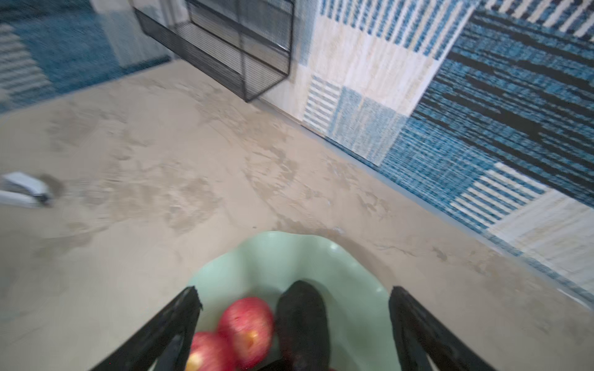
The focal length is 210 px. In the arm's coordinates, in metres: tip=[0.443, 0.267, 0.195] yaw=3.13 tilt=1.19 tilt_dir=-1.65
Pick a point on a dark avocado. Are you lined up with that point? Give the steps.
Dark avocado: pixel (302, 321)
Spot straight below the gripper: (271, 341)
Error right in the picture ≈ 0.027 m
Error up in the picture ≈ 0.012 m
Picture right, in the arm's axes = (cos(yaw), sin(yaw)) = (cos(3.13), sin(3.13)) = (-1.000, 0.012)
Picture up, in the arm's axes = (-sin(yaw), cos(yaw)) = (-0.012, -1.000)
Move = error right × picture right + error up × picture up = 0.027 × (-1.000, 0.012) + 0.012 × (-0.012, -1.000) = (-0.027, -0.012) m
New position = tip + move = (0.443, 0.267) + (-0.027, -0.012) = (0.416, 0.255) m
Length of the move = √((-0.027)² + (-0.012)²) = 0.030 m
Lined up (within 0.02 m)? 0.030 ≥ 0.02, so no
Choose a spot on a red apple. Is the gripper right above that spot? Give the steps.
Red apple: pixel (246, 323)
Spot straight below the gripper: (271, 341)
Error right in the picture ≈ -0.024 m
Error up in the picture ≈ 0.012 m
Picture right, in the arm's axes = (cos(yaw), sin(yaw)) = (cos(3.13), sin(3.13)) = (-1.000, 0.012)
Picture up, in the arm's axes = (-sin(yaw), cos(yaw)) = (-0.012, -1.000)
Move = error right × picture right + error up × picture up = -0.024 × (-1.000, 0.012) + 0.012 × (-0.012, -1.000) = (0.024, -0.012) m
New position = tip + move = (0.443, 0.267) + (0.024, -0.012) = (0.467, 0.255) m
Length of the move = √(0.024² + (-0.012)²) = 0.027 m
Lined up (within 0.02 m)? 0.027 ≥ 0.02, so no
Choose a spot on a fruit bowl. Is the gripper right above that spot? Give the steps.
Fruit bowl: pixel (273, 259)
Spot straight below the gripper: (271, 341)
Error right in the picture ≈ -0.002 m
Error up in the picture ≈ 0.073 m
Picture right, in the arm's axes = (cos(yaw), sin(yaw)) = (cos(3.13), sin(3.13)) = (-1.000, 0.012)
Picture up, in the arm's axes = (-sin(yaw), cos(yaw)) = (-0.012, -1.000)
Move = error right × picture right + error up × picture up = -0.002 × (-1.000, 0.012) + 0.073 × (-0.012, -1.000) = (0.001, -0.073) m
New position = tip + move = (0.443, 0.267) + (0.001, -0.073) = (0.444, 0.194) m
Length of the move = √(0.001² + (-0.073)²) = 0.073 m
Lined up (within 0.02 m)? 0.073 ≥ 0.02, so no
